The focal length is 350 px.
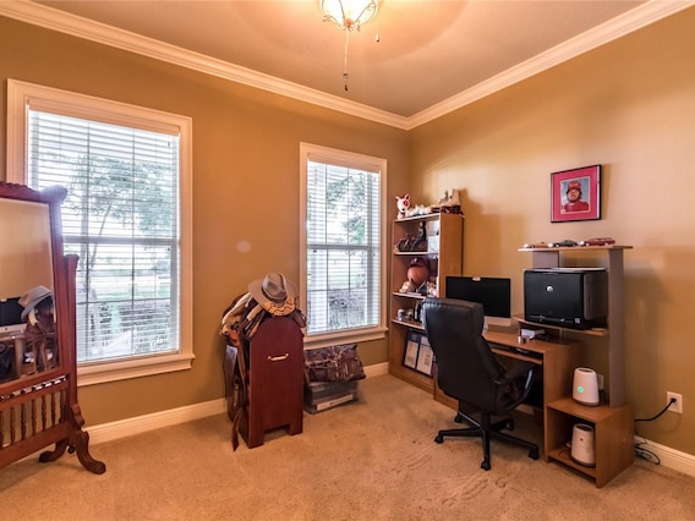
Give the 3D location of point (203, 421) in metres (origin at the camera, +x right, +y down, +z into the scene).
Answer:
(-1.10, 1.24, 2.77)

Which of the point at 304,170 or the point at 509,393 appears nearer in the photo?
the point at 509,393

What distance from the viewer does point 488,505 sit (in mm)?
1780

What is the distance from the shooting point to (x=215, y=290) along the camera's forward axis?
289 cm

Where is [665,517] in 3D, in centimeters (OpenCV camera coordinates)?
(155, 125, 166)

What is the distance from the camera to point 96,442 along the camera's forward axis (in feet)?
8.03

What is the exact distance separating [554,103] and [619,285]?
4.79ft

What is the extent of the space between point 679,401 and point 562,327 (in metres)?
0.77

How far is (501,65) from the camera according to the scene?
2797 mm

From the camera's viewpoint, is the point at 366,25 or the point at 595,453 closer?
the point at 595,453

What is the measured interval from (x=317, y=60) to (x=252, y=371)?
237cm

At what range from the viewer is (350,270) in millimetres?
3640

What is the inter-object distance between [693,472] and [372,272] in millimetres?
2737

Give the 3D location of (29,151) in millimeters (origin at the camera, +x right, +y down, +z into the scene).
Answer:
(-1957, -676, 2266)

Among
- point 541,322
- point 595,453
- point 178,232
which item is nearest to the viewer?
point 595,453

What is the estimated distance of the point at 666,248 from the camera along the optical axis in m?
2.06

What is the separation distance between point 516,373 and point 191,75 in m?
3.13

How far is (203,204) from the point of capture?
2821 millimetres

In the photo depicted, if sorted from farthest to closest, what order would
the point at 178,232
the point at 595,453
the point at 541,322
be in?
the point at 178,232, the point at 541,322, the point at 595,453

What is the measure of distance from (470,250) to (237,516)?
2650mm

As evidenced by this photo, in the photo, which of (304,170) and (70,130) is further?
(304,170)

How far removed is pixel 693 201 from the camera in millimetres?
1955

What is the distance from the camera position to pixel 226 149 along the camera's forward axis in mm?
2922
